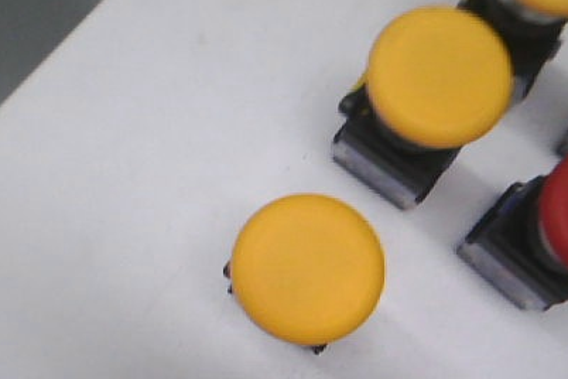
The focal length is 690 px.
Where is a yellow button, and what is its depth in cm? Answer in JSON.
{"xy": [308, 266], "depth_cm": 17.3}
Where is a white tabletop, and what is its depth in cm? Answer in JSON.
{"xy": [96, 238], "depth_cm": 24.3}
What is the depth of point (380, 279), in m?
0.176
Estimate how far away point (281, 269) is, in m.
0.172
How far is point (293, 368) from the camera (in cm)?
24.3
